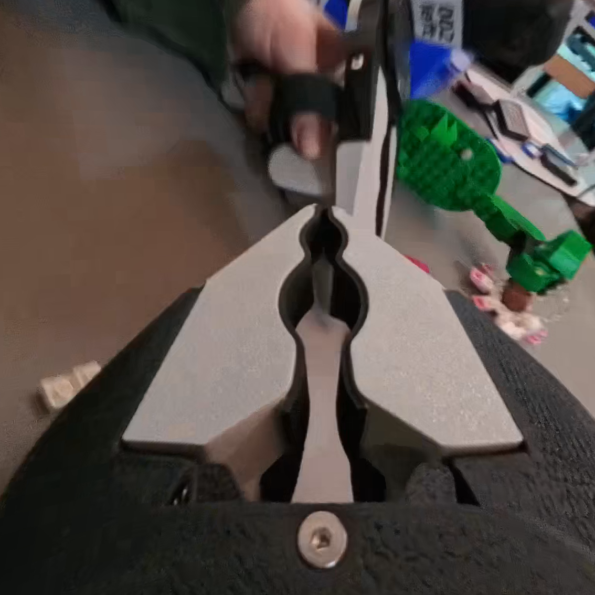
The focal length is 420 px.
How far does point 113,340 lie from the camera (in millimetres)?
156

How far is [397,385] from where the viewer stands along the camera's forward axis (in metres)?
0.075

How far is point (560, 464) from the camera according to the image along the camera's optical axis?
0.205 ft

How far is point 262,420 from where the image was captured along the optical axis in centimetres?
7.2

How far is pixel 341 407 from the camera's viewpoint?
183 mm

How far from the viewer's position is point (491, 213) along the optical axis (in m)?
0.281

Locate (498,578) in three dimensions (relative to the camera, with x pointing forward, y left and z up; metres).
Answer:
(0.050, -0.023, -0.031)

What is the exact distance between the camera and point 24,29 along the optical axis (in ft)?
0.662

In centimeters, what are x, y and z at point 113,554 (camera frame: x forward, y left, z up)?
(5.5, 2.1, -2.9)

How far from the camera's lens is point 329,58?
0.699ft

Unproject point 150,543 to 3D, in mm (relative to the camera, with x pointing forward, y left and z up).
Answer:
(55, 17, -28)

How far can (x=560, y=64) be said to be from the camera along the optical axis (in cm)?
62.2
